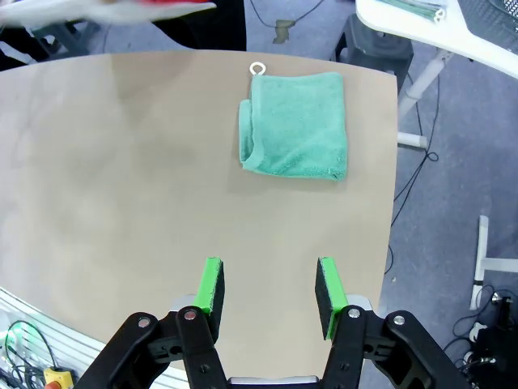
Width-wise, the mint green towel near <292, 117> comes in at 6.9 in.
